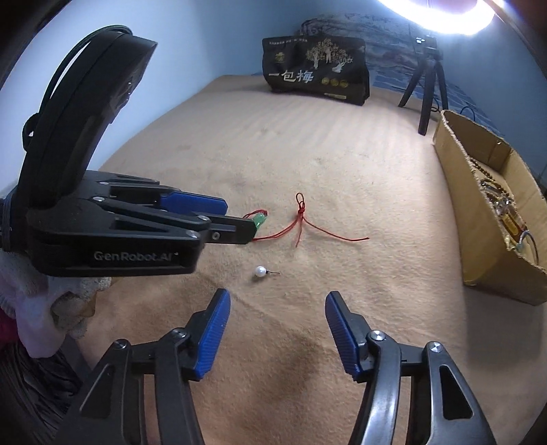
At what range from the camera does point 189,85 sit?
18.28 inches

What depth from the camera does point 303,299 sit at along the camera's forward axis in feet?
0.47

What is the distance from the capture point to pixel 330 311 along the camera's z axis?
0.11 metres

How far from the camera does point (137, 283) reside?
169mm

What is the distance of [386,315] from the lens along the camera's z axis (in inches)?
5.02

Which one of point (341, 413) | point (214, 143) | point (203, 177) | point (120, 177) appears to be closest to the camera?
point (341, 413)

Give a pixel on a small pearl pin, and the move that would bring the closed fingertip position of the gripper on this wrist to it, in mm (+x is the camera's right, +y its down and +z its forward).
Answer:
(260, 271), offset (-12, -11, 25)

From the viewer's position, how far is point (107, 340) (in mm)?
136

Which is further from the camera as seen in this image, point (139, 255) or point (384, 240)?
point (384, 240)

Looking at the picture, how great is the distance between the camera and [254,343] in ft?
0.43

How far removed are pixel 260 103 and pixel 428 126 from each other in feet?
1.12

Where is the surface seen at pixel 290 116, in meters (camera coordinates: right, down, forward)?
(0.025, -0.202, 0.309)

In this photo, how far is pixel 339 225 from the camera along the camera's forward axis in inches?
6.85

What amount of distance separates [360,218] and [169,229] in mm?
153

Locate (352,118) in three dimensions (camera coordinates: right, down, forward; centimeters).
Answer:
(12.7, -19.6, 29.1)

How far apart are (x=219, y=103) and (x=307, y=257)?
1.402ft

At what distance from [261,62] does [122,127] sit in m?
0.64

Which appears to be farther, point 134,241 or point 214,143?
point 214,143
